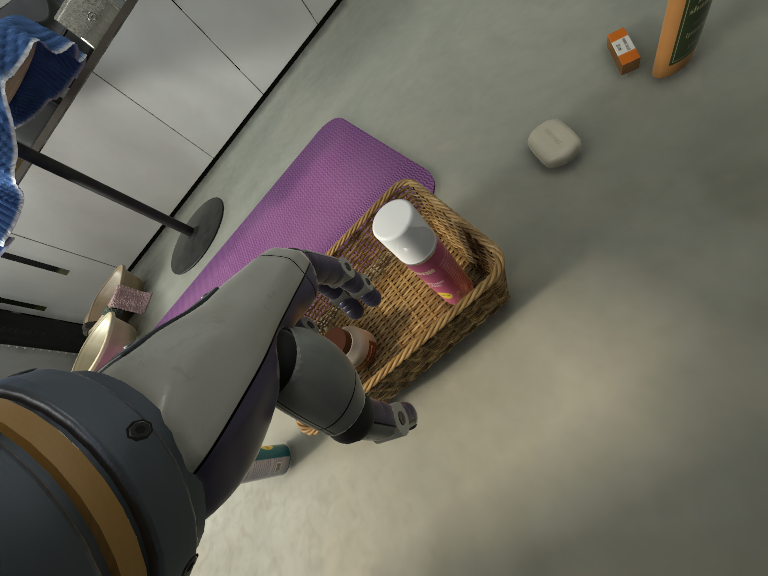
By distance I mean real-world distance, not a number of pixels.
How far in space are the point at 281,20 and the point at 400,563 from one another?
1819 millimetres

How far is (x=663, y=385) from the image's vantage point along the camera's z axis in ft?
0.987

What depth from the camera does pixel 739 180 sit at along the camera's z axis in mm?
328

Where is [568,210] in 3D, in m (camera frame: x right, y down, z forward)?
(0.278, -0.117, 0.419)

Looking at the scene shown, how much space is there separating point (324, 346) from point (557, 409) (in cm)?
36.0

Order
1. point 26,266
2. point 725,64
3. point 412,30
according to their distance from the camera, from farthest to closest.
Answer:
point 26,266, point 412,30, point 725,64

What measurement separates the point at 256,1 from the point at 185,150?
0.700m

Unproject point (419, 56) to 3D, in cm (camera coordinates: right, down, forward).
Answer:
(10.1, -65.6, 78.7)

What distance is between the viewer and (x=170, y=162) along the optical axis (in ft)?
4.376

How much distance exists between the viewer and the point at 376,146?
0.733 m

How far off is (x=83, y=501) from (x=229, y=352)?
3.6cm

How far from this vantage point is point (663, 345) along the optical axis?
0.312m

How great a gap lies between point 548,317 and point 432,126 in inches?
20.11

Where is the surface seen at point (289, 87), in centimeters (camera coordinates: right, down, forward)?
(-43.2, -91.7, 127.1)

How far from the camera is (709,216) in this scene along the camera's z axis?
1.084 feet

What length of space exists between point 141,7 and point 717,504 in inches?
73.72

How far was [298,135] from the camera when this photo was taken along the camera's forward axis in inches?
40.65

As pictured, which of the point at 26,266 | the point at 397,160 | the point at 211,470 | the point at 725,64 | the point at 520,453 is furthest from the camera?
the point at 26,266

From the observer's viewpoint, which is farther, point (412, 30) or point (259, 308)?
point (412, 30)

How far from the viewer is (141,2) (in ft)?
3.314

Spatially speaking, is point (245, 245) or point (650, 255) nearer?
point (650, 255)

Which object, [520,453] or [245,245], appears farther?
[245,245]

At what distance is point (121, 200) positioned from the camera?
1.004 meters
